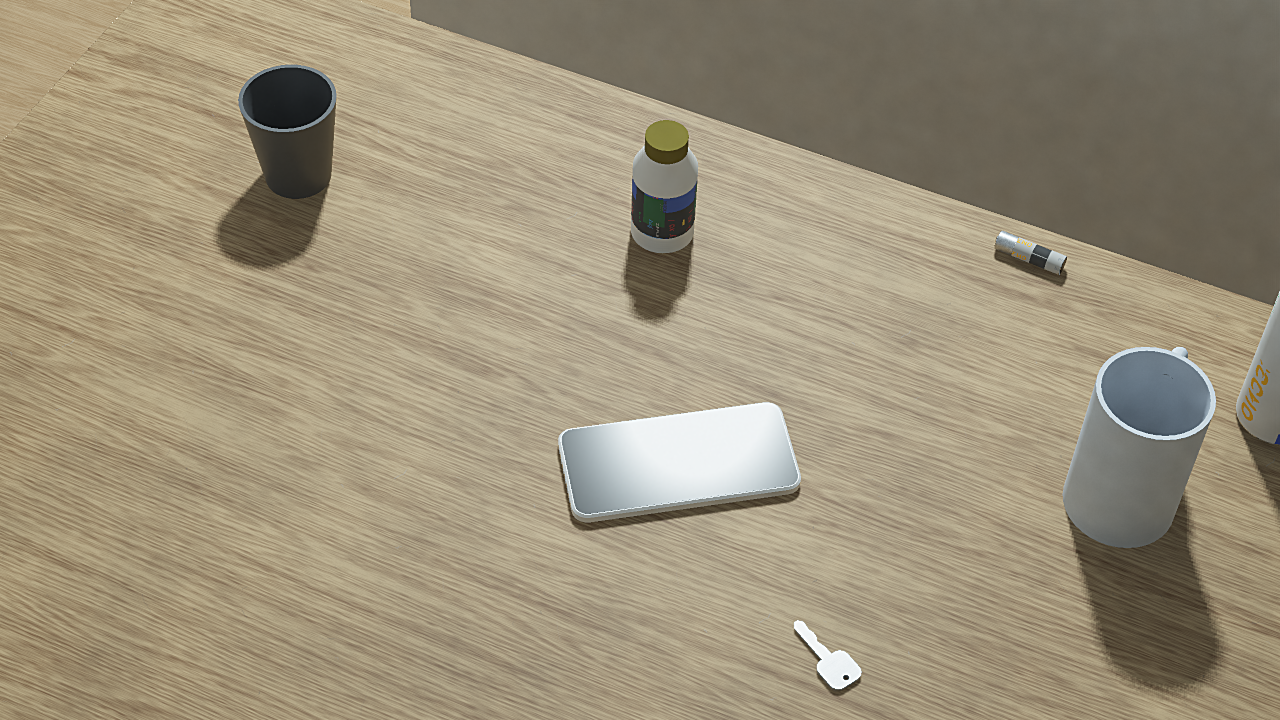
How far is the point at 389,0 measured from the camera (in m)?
3.06

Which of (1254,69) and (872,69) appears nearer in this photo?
(1254,69)

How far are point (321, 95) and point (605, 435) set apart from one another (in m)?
0.34

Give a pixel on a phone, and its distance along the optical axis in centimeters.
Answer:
(678, 462), 137.2 centimeters

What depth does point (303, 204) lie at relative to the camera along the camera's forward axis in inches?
59.92

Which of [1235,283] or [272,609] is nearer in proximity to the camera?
[272,609]

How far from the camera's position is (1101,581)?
52.40 inches

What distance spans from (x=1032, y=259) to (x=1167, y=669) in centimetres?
33.3

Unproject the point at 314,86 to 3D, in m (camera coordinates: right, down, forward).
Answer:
(-0.233, -0.196, 1.507)

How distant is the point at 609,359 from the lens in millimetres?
1437

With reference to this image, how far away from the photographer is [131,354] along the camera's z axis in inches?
56.27

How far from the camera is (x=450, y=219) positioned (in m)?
1.52

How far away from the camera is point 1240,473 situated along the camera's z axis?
138.8 centimetres

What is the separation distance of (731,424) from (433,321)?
0.732 ft

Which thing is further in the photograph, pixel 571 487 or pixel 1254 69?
pixel 1254 69

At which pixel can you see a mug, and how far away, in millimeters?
[1128, 464], 1285 millimeters

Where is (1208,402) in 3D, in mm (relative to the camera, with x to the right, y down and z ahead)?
(347, 26, 1286)

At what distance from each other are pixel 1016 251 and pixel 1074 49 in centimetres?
42.4

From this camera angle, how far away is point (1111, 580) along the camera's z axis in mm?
1332
